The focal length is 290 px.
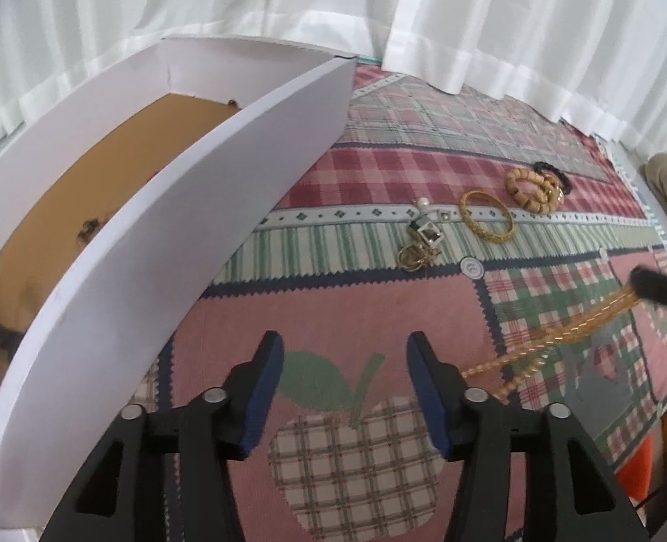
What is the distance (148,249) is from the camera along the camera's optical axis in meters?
0.13

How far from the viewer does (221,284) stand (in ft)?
0.68

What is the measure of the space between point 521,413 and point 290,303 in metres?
0.17

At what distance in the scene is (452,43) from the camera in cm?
35.7

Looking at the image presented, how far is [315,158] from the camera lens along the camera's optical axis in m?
0.28

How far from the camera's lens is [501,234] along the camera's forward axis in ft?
0.87

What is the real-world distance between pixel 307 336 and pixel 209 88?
1.164 feet

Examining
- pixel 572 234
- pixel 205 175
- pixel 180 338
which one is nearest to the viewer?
pixel 205 175

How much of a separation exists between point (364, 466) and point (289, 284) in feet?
0.45

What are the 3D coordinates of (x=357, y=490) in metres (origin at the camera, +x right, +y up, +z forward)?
(0.013, -0.135, 0.143)

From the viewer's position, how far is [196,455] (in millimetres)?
55

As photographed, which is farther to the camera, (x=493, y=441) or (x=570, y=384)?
(x=570, y=384)

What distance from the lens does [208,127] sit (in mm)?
302

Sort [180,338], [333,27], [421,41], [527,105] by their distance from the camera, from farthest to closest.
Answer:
[527,105] → [333,27] → [421,41] → [180,338]

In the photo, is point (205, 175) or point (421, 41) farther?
point (421, 41)

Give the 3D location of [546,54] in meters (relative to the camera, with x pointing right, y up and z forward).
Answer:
(0.459, 0.468, 0.378)

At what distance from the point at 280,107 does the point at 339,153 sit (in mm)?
130

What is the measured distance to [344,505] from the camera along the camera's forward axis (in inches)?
5.40

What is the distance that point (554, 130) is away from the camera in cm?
45.1

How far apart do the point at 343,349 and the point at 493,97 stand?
22.99 inches

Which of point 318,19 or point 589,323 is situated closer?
point 589,323

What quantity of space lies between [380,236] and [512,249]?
14.1 cm

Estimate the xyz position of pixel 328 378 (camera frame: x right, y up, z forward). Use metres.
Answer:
(-0.004, -0.069, 0.182)
